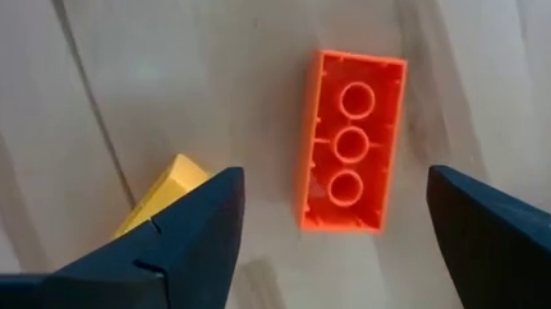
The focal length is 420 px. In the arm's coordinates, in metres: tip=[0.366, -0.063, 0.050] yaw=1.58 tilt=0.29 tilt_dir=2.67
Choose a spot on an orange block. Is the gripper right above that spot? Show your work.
Orange block: at (350, 142)
Going straight down, the gripper lands at: (320, 159)
Offset right in the picture ~ 0.011 m
Offset up in the picture ~ 0.006 m
Picture right, in the arm's axes = (cos(yaw), sin(yaw)) = (cos(1.58), sin(1.58)) = (-0.009, 1.000)
Picture up, in the arm's axes = (-sin(yaw), cos(yaw)) = (-1.000, -0.009)
Move = offset right * picture right + offset up * picture up = 0.011 * (-0.009, 1.000) + 0.006 * (-1.000, -0.009) = (-0.006, 0.011) m
New position = tip + move = (0.366, -0.063) + (-0.006, 0.011) = (0.360, -0.052) m
Distance to move = sqrt((-0.006)**2 + 0.011**2) = 0.013 m
Lined up (within 0.02 m)? 0.013 < 0.02, so yes
